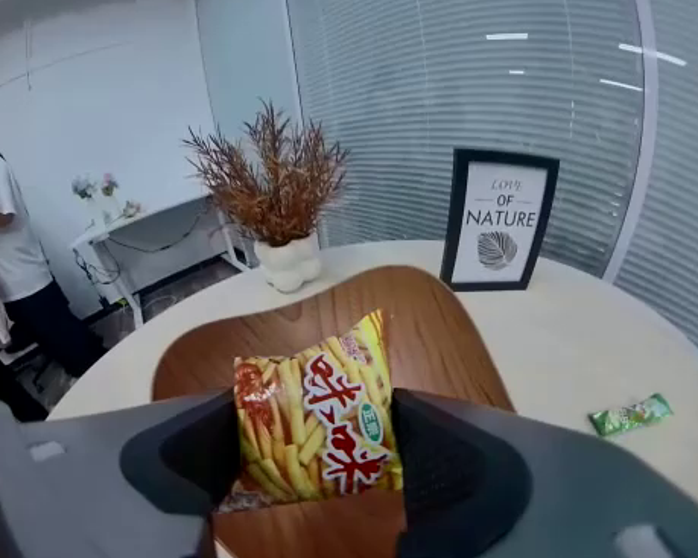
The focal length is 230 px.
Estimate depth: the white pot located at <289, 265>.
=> Its depth is about 33 cm.
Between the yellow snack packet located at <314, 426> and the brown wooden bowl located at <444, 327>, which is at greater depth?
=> It's the brown wooden bowl.
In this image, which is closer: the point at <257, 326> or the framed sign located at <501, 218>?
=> The point at <257, 326> is closer.
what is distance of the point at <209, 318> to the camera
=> It's 31 cm away.
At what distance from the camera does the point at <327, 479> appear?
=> Around 7 cm.
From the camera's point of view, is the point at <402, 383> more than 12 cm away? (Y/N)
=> Y
